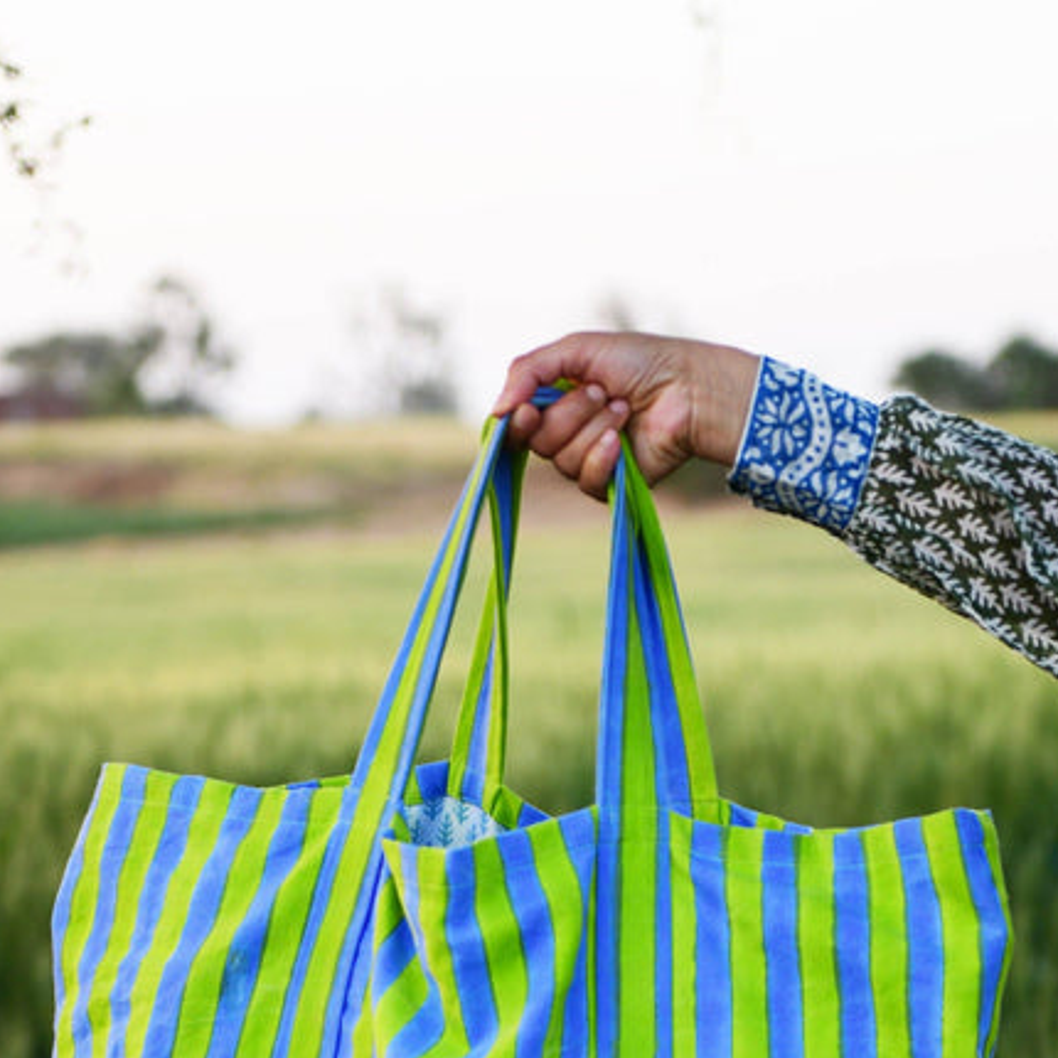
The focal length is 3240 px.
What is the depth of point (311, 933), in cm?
169.9
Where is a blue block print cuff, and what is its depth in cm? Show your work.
Pixel: (803, 449)
Edge pixels: (786, 362), (832, 530)
Span in the image = sqrt((832 - 786)^2 + (530 - 362)^2) = 174 px
True span: about 9.3 cm
Distance = focal length * true span / span in the image = 3240 * 9.3 / 174 = 173.2 cm
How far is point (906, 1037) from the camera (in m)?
1.622
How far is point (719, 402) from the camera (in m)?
1.727
